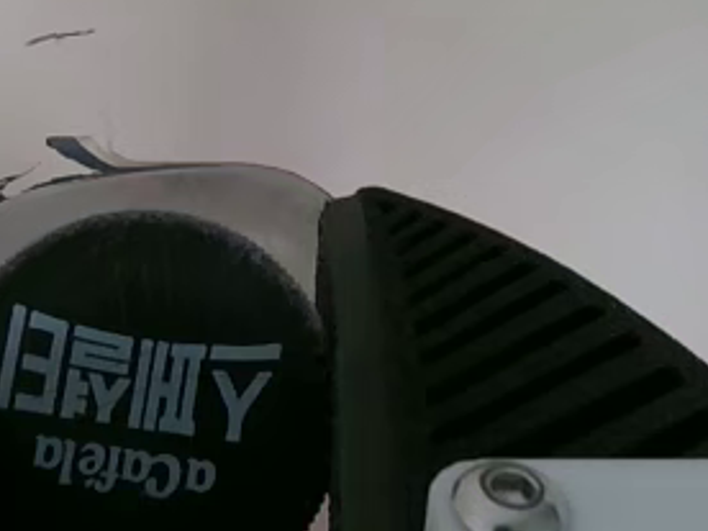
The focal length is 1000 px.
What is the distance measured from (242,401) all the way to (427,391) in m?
0.02

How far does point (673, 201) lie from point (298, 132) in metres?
0.15

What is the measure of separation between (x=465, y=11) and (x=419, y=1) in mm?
19

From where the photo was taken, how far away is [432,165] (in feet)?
1.21

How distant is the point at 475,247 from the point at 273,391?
28 mm

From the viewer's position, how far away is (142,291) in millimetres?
100

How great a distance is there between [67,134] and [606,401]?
0.903ft

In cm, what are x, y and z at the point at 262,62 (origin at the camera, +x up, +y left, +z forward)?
(7.3, 3.3, 35.6)

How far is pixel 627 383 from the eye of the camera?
3.58 inches

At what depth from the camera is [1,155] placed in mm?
324

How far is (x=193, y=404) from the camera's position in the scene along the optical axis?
9.9 cm

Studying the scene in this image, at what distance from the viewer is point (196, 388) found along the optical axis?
0.10m

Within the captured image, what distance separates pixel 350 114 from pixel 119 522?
0.28 m

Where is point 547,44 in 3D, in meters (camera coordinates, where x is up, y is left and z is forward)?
(0.085, -0.074, 0.390)

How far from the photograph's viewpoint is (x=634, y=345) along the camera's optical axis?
9.6 cm

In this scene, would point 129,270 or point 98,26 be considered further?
point 98,26

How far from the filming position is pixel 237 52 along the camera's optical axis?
353 mm

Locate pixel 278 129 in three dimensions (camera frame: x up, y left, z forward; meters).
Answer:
(0.049, 0.027, 0.354)

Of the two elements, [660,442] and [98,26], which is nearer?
[660,442]

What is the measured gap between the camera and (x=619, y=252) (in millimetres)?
387
